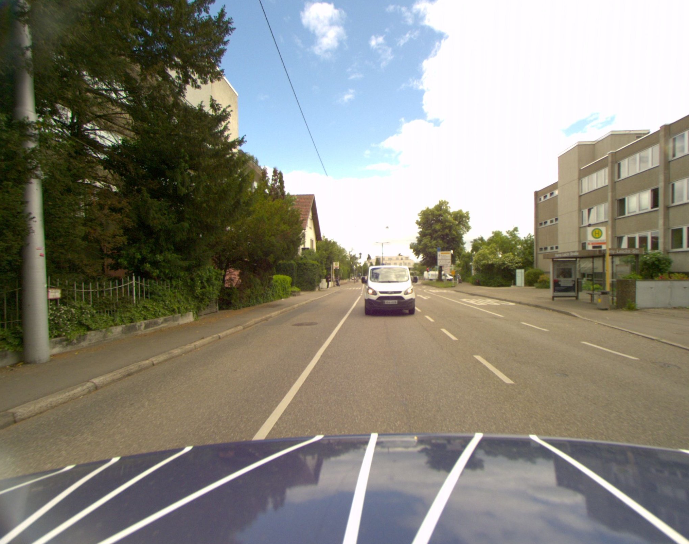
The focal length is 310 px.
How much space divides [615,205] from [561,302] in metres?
18.7

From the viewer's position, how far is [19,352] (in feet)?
19.0

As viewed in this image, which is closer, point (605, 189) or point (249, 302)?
point (249, 302)

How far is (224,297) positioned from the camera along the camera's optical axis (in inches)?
544

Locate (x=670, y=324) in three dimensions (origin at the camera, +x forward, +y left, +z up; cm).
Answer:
(786, -931, -150)

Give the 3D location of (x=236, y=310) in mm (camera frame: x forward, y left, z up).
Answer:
(13962, 4602, -1710)

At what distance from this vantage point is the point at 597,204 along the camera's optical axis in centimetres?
2729

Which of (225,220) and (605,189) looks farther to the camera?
(605,189)

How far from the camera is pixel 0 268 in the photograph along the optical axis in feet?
17.4

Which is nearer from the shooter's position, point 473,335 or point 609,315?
point 473,335

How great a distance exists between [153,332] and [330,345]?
5.07 m

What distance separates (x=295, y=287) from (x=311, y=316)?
500 inches

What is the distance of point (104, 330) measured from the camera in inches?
299

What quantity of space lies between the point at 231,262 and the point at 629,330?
13.6 metres

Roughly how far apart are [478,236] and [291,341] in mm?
41566

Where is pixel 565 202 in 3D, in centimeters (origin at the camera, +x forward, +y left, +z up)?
(3172, -2433, 757)

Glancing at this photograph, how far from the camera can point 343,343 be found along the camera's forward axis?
24.9ft

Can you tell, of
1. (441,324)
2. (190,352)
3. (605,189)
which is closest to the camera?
(190,352)

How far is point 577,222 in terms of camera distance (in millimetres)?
29766

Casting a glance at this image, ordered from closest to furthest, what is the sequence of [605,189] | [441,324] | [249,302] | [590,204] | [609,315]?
[441,324] → [609,315] → [249,302] → [605,189] → [590,204]

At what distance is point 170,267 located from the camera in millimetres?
9644

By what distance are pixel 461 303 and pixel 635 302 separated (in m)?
7.29

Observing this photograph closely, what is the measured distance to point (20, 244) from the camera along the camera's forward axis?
5621 mm
